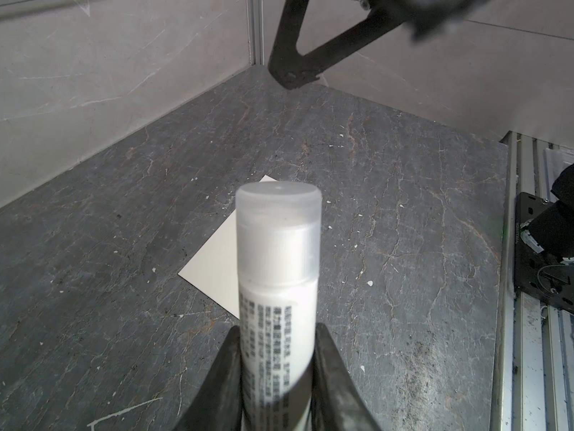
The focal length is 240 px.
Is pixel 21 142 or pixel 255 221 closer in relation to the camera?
pixel 255 221

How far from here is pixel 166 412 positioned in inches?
9.73

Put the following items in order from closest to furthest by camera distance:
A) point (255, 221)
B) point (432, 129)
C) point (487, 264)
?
point (255, 221)
point (487, 264)
point (432, 129)

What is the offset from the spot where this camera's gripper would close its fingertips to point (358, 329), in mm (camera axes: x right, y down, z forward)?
(91, 83, 208)

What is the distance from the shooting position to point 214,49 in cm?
63.9

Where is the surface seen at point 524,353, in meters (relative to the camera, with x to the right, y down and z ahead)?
(0.278, 0.150, 0.300)

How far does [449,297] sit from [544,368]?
0.106m

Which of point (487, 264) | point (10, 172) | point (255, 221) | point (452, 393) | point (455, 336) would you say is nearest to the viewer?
point (255, 221)

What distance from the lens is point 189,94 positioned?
0.617 metres

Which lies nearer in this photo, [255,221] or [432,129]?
[255,221]

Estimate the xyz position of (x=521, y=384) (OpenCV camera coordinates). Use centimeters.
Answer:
(25.8, 17.4, 28.4)

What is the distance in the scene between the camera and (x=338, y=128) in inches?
21.80

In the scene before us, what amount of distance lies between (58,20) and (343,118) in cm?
56.0

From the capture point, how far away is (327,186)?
17.43 inches

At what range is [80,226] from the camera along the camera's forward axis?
0.369 meters

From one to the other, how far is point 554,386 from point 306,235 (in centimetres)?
40.1

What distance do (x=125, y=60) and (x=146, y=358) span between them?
51.7 centimetres

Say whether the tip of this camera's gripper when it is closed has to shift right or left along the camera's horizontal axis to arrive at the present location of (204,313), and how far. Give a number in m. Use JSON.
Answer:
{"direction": "left", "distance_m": 0.100}

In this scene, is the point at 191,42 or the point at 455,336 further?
the point at 191,42

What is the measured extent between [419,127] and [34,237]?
30.00 inches

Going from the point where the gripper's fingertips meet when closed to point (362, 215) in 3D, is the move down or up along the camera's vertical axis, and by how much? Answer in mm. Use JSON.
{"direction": "up", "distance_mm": 48}

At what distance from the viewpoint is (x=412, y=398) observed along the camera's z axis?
268 millimetres

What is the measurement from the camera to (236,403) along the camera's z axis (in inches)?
3.01

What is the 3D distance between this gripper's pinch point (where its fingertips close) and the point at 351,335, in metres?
0.236

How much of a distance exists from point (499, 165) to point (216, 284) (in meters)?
0.584

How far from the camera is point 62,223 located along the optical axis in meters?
0.369

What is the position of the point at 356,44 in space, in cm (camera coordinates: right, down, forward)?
(3.4, -7.8, 11.5)
